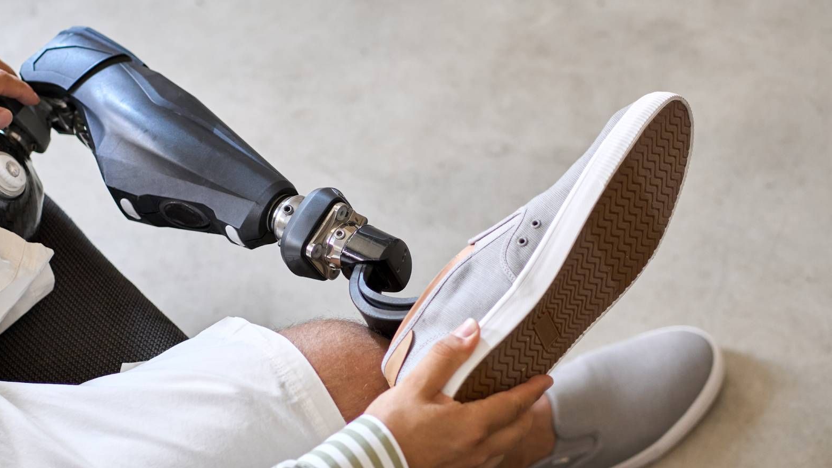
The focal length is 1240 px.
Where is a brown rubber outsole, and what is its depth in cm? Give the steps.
Location: (597, 258)
Endpoints: (476, 399), (689, 110)
Span in the image = √((689 − 476)² + (399 − 110)²) = 359 px
Actual span ≈ 28.4 cm
Distance = focal length × actual span ÷ span in the image = 1240 × 28.4 ÷ 359 = 98.1 cm
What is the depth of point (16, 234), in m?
1.07
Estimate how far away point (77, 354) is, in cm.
108.1
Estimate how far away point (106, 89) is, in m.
1.11
